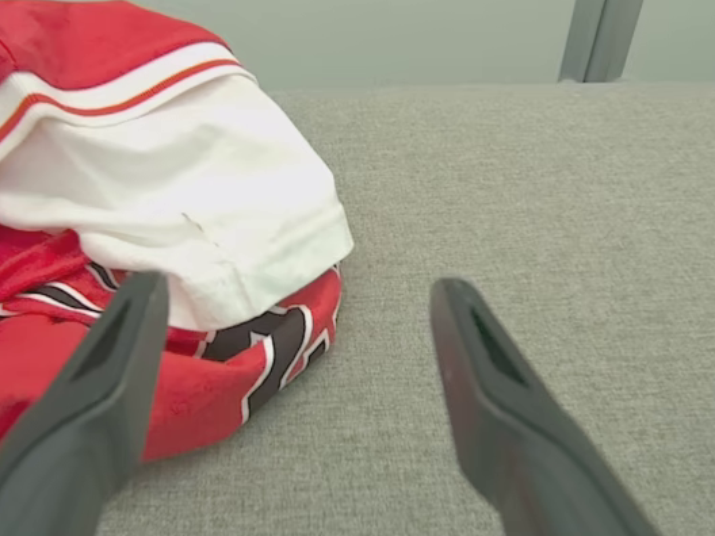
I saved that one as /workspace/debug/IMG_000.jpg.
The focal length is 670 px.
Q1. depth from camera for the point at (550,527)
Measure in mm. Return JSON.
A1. {"value_mm": 71}

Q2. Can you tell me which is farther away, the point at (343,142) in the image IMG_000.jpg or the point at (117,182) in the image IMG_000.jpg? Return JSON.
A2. {"value": "point at (343,142) in the image IMG_000.jpg"}

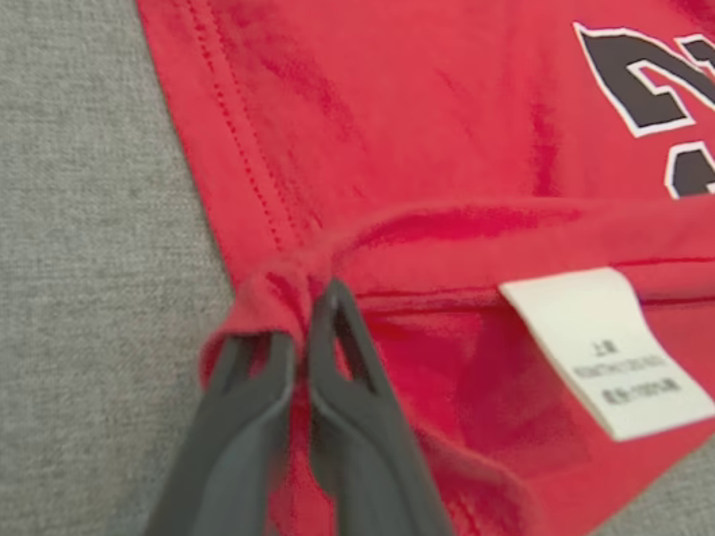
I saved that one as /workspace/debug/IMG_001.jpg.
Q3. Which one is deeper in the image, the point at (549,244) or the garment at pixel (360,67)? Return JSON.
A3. {"value": "garment at pixel (360,67)"}

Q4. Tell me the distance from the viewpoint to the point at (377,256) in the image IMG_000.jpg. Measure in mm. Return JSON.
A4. {"value_mm": 273}

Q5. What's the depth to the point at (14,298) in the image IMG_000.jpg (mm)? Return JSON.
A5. {"value_mm": 195}

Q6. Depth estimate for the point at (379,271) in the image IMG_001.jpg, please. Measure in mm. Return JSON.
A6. {"value_mm": 127}

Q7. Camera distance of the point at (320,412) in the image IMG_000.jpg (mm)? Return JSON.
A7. {"value_mm": 215}

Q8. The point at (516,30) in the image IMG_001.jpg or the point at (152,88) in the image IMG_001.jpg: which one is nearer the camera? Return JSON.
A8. {"value": "point at (152,88) in the image IMG_001.jpg"}

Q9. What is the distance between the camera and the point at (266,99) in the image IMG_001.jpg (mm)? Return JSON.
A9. {"value_mm": 148}

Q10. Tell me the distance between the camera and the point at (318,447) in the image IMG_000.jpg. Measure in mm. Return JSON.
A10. {"value_mm": 205}

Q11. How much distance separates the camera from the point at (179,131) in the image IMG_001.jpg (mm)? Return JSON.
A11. {"value_mm": 139}

